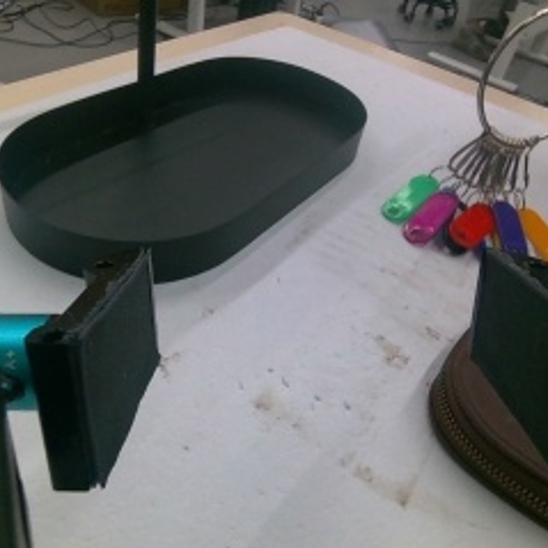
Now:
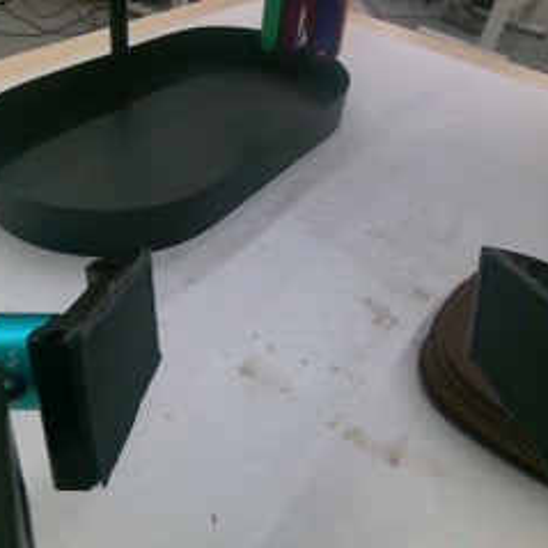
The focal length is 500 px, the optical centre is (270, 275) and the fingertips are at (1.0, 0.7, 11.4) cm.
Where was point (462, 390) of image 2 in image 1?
[470, 434]
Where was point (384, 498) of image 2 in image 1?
[392, 539]
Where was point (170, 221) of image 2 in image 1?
[190, 251]
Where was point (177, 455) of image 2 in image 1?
[194, 487]
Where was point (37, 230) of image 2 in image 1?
[62, 255]
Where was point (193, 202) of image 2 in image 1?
[213, 234]
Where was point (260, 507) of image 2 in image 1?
[273, 543]
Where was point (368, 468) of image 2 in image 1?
[377, 508]
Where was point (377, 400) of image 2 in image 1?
[387, 439]
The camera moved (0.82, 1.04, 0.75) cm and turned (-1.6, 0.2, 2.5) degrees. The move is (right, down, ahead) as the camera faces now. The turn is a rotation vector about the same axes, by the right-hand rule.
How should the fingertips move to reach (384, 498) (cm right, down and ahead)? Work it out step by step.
In image 1: (392, 539)
Lens distortion: small
Without the rotation = (392, 539) rotated by (1.6, -0.2, -2.5) degrees = (399, 516)
Parallax in y = 516 - 498 = 18 px
Pixels from centre = 516 - 275 = 241 px
Depth = (focal length · move down - pixels from centre · move ahead) / parallax = (500 · 1.04 - 241 · 0.75) / 18 = (520 - 180.75) / 18 = 339.25 / 18 = 18.8 cm
Right of the camera = (x - centre x) · depth / focal length = (384 - 270) · 18.8 / 500 = 4.3 cm
Down from the camera = (y - centre y) · depth / focal length = (498 - 275) · 18.8 / 500 = 8.4 cm
From the fingertips = (right, down, depth) - fingertips = (4.3, 8.4, 18.8) - (1.0, 0.7, 11.4) = (3.3, 7.7, 7.4) cm
Is that point where the fingertips would close? no
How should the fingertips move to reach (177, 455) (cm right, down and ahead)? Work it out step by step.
In image 1: (194, 487)
Lens distortion: small
Without the rotation = (194, 487) rotated by (1.6, -0.2, -2.5) degrees = (202, 474)
Parallax in x = 202 - 177 = 25 px
Pixels from centre = 202 - 270 = -68 px
Depth = (focal length · move right - pixels from centre · move ahead) / parallax = (500 · 0.82 - (-68) · 0.75) / 25 = (410 - (-51)) / 25 = 461 / 25 = 18.4 cm
Right of the camera = (x - centre x) · depth / focal length = (177 - 270) · 18.4 / 500 = -3.4 cm
Down from the camera = (y - centre y) · depth / focal length = (455 - 275) · 18.4 / 500 = 6.6 cm
From the fingertips = (right, down, depth) - fingertips = (-3.4, 6.6, 18.4) - (1.0, 0.7, 11.4) = (-4.4, 5.9, 7.0) cm
Is that point where the fingertips would close? no
